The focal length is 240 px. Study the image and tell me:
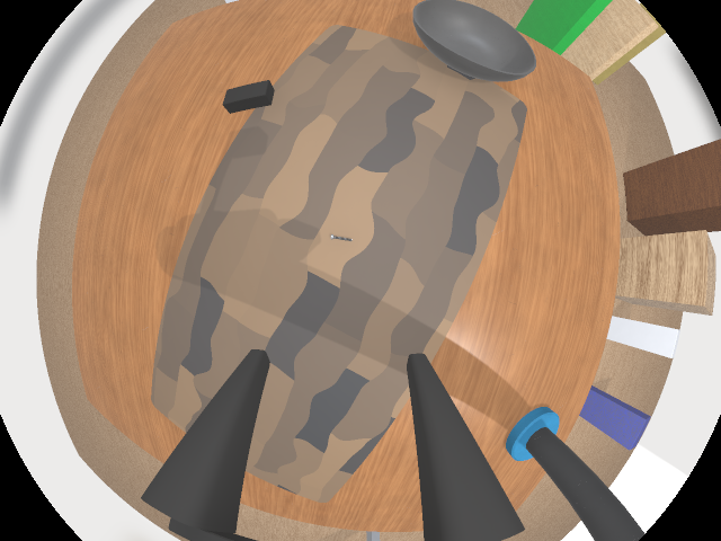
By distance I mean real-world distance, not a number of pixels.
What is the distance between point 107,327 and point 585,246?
76.1 cm

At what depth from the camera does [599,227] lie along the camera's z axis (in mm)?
233

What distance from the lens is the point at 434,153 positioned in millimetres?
233

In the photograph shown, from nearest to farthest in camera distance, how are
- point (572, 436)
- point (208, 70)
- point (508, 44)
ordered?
point (508, 44) < point (208, 70) < point (572, 436)

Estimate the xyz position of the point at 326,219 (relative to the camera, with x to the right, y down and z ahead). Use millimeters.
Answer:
(-34, -51, 235)

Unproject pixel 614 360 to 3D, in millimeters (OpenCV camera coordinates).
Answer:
(2003, 706, 1038)

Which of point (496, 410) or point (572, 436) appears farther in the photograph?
point (572, 436)

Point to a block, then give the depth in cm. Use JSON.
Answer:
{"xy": [249, 97], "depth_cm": 21.0}

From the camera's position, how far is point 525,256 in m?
0.23

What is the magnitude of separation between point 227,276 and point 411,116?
0.898 feet

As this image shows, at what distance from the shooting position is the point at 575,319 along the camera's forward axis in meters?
0.24

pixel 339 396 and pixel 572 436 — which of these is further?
pixel 572 436

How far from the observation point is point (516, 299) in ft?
0.77

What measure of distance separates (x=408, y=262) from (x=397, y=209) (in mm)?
54

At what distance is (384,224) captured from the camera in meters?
0.23

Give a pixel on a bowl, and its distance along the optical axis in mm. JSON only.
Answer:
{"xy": [473, 41], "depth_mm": 223}

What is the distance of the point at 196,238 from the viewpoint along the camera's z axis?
23.6cm

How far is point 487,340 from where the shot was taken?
0.777 feet

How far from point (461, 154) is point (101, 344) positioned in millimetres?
643
